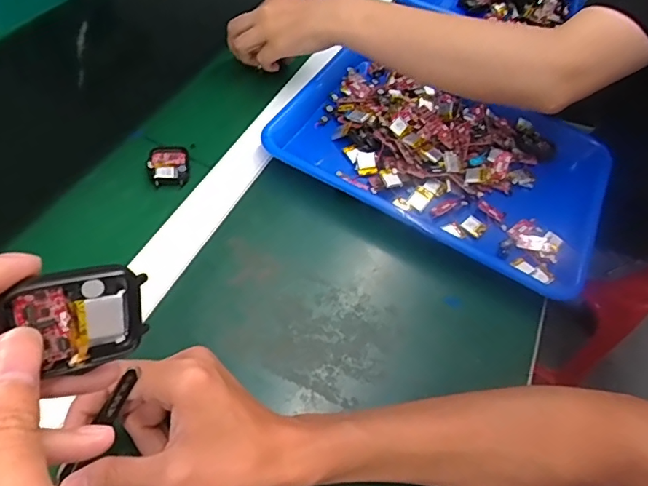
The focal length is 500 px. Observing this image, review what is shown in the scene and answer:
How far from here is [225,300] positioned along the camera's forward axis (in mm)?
417

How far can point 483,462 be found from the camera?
0.322 meters

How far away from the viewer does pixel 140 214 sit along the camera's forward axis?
457 mm

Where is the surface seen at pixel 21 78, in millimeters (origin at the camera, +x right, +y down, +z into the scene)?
(-743, -405, 1234)

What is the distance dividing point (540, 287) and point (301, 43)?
1.097 feet

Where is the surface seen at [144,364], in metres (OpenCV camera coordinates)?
(-0.101, 0.068, 0.283)

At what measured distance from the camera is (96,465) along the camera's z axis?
0.283m

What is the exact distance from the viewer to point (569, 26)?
0.489 m

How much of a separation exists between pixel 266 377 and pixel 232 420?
95 millimetres

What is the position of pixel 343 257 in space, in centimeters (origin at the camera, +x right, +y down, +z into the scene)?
(1.8, 1.4, 46.4)

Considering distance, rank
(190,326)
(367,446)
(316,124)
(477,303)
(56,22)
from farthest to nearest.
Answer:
1. (56,22)
2. (316,124)
3. (477,303)
4. (190,326)
5. (367,446)

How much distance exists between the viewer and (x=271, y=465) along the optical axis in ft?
0.957

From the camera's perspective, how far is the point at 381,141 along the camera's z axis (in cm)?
51.5

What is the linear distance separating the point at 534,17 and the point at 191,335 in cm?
62.9

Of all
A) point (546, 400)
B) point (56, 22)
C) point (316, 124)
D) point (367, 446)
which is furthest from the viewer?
point (56, 22)

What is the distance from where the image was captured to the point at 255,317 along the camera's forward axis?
0.411m

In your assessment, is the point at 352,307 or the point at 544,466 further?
the point at 352,307

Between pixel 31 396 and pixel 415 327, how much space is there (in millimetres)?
321

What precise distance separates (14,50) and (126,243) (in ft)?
3.444

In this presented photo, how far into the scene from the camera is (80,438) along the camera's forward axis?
17.4 centimetres

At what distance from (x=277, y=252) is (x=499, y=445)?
0.775 feet

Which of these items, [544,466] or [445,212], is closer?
[544,466]

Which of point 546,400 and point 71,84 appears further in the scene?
point 71,84
